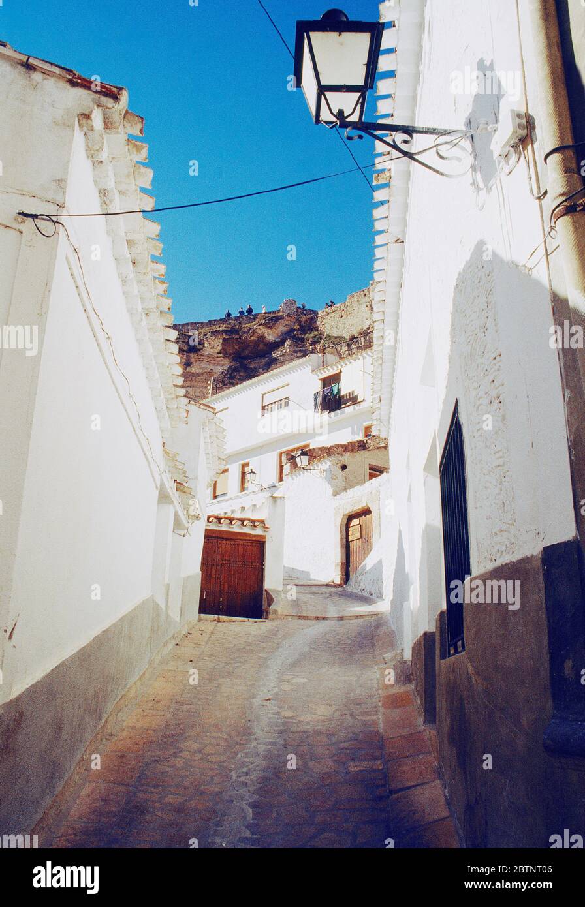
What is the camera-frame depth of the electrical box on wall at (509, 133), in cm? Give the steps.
Edge pixels: (519, 110), (500, 158)
Real span across the line of sight: about 22.5 cm
Span in pixels = sqrt((519 - 500)^2 + (158 - 110)^2) = 52 px
Focal length: about 670 px
Distance = focal length * real span / span in pixels = 670 * 22.5 / 52 = 289.9 cm
